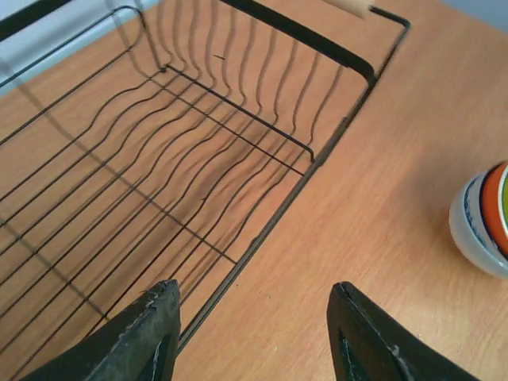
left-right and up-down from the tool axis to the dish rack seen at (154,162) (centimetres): 13.0 left; 7.2 down
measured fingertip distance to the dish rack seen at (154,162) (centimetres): 33.4
